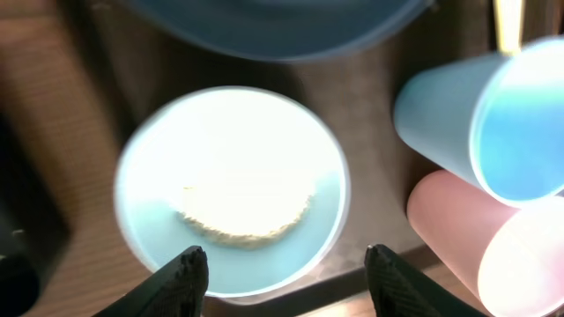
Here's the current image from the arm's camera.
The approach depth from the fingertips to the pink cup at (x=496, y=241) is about 5 centimeters.
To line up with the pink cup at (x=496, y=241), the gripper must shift right.
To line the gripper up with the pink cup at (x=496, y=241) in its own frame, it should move 11 centimeters right and 3 centimeters down.
